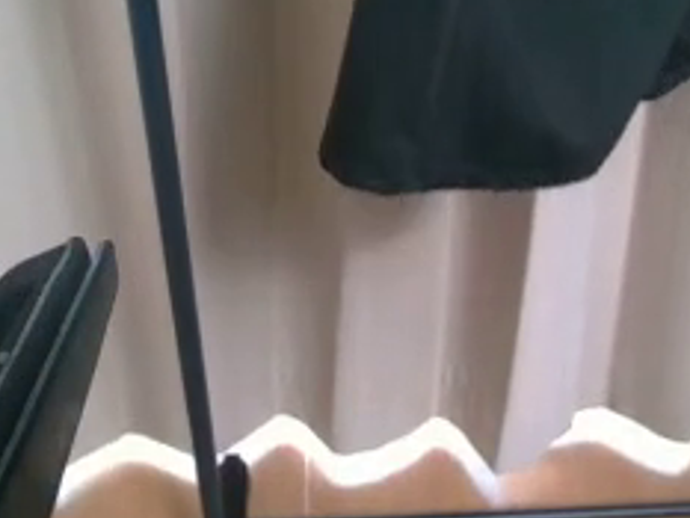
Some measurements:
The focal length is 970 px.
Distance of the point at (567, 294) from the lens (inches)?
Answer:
roughly 46 in
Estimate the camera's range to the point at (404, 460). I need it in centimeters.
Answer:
roughly 131 cm
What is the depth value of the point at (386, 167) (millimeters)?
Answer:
roughly 649 mm
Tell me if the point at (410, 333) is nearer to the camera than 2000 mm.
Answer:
yes
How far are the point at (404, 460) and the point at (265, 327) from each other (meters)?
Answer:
roughly 0.28 m
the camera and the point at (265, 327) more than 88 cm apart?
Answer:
yes
